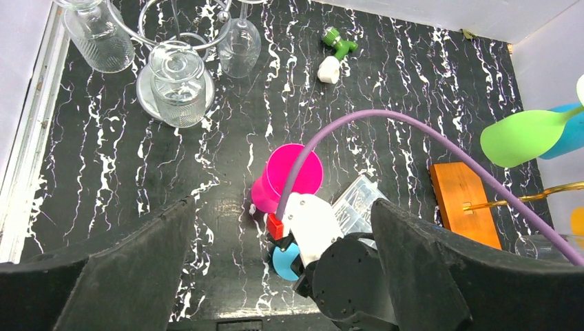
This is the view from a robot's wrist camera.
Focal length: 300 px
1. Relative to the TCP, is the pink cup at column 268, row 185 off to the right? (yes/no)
No
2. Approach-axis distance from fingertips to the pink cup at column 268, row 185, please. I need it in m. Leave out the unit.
0.160
